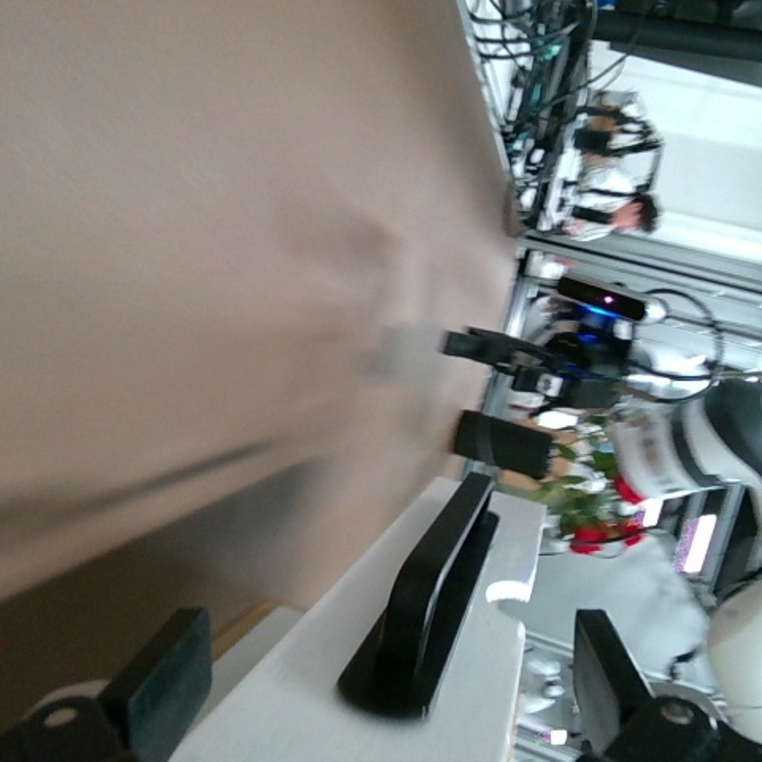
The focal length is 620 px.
how far is the handle near <424, 596> away from the gripper tips
A: 0.033 metres
B: 0.053 metres
B
